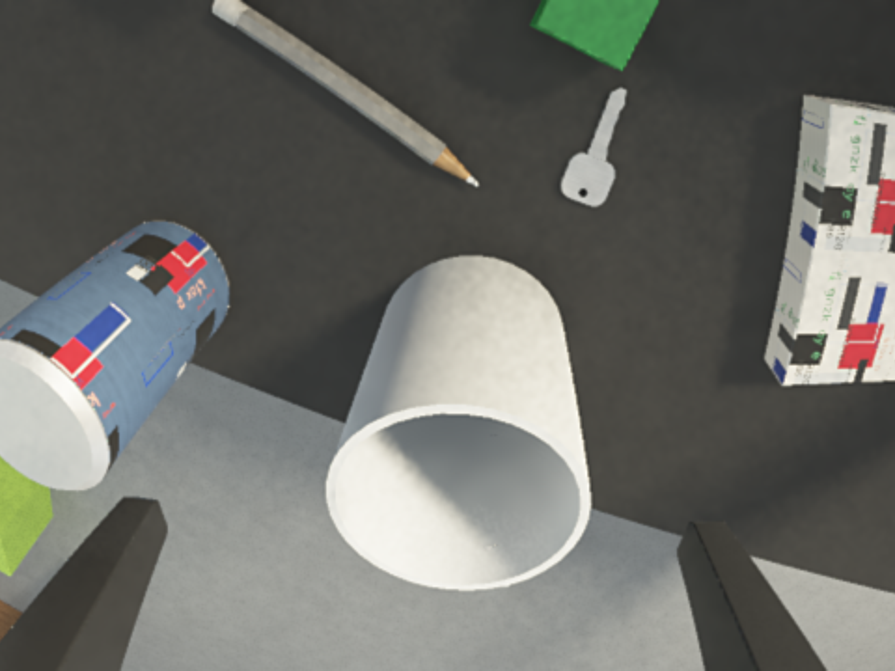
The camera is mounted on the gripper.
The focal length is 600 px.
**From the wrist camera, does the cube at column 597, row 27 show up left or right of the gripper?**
Right

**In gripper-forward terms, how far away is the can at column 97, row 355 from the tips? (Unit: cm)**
8.7 cm

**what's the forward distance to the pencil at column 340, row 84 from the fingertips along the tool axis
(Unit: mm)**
175 mm

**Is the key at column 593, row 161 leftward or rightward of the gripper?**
Right

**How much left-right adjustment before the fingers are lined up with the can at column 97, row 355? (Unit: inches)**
4.4 in to the left

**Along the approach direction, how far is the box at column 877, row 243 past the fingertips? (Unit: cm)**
14.0 cm

